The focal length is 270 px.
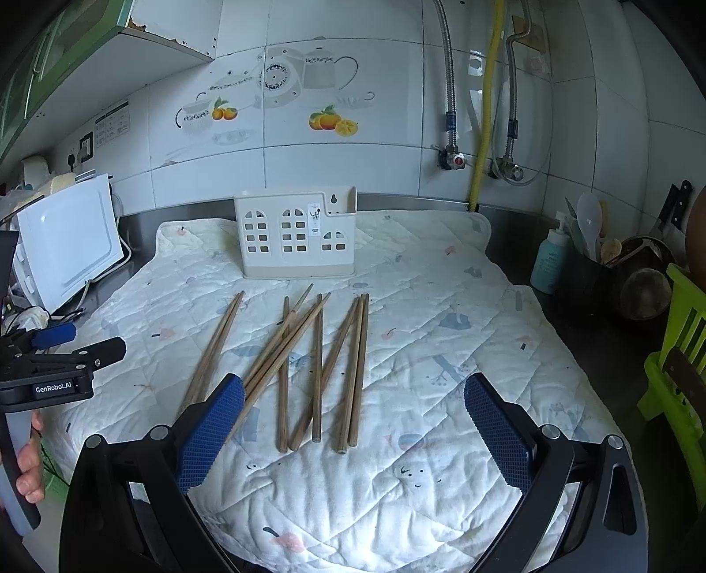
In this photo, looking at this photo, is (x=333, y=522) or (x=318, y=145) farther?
(x=318, y=145)

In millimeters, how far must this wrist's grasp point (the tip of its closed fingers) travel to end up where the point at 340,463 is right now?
103

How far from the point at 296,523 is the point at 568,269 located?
531 mm

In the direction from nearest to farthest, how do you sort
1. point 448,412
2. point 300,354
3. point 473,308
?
point 448,412 → point 300,354 → point 473,308

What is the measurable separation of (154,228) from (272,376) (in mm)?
611

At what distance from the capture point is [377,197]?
1.755ft

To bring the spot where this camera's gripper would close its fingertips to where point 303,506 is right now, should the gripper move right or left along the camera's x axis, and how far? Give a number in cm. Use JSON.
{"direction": "left", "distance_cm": 3.5}

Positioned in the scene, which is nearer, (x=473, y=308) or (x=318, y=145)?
(x=473, y=308)

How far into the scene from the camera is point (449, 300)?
38.8 cm

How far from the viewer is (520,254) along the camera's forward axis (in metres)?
0.565

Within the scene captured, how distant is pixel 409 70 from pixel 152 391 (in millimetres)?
679

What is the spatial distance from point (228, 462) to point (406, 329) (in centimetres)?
24.6

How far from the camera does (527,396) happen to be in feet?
0.741

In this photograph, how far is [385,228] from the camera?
542 mm

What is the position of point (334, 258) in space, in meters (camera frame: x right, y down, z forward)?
(-0.029, -0.066, 0.435)

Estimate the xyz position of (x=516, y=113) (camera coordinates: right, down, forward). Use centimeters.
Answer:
(36.5, -41.3, 41.2)

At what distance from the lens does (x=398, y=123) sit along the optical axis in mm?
463

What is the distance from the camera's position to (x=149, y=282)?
0.427 metres

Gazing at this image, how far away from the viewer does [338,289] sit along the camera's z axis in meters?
0.411

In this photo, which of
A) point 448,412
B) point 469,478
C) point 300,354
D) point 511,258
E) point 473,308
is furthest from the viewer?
point 511,258

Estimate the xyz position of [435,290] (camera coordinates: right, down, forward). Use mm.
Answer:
(131, -15, 414)

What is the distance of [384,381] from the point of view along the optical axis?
25.7cm

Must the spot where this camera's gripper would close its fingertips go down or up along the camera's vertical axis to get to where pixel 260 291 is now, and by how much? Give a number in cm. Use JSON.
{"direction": "up", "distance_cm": 5.0}

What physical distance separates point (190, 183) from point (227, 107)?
0.661 feet

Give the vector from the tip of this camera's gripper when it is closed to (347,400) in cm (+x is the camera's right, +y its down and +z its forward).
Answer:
(-0.5, 5.3, 10.1)

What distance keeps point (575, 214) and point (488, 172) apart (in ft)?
0.707
